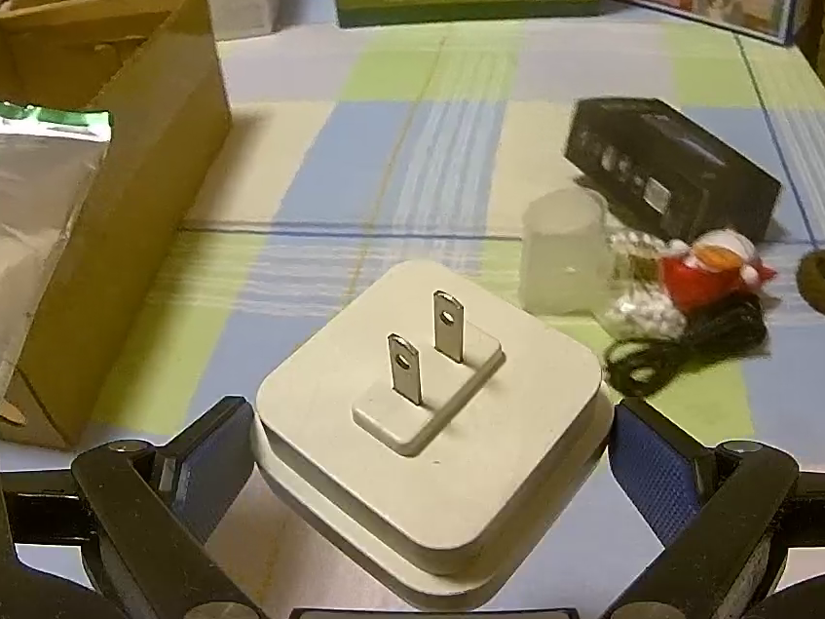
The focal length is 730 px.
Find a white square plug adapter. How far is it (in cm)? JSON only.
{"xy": [432, 430], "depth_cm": 11.8}
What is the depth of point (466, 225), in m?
0.477
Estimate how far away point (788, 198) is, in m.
0.476
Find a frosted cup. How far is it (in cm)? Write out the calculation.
Location: (568, 258)
Opposite edges: (522, 249), (611, 253)
Apparent span = √((611 − 522)² + (253 − 249)²) = 89 px
Physical span ≈ 5.3 cm
Depth = focal length × physical span / apparent span = 730 × 5.3 / 89 = 43.5 cm
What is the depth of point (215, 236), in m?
0.487
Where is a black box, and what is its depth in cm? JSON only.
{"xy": [676, 183], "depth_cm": 40.7}
